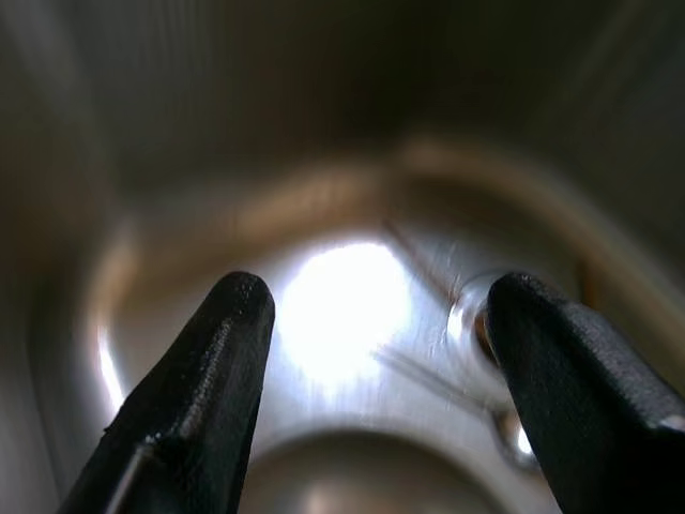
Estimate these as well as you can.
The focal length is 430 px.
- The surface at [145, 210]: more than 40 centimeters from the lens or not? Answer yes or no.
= no
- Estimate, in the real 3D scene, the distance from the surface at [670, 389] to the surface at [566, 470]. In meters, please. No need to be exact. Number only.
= 0.02
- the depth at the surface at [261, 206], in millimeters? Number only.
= 299
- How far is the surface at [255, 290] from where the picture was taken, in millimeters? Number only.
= 93
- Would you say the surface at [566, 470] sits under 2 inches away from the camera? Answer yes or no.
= no
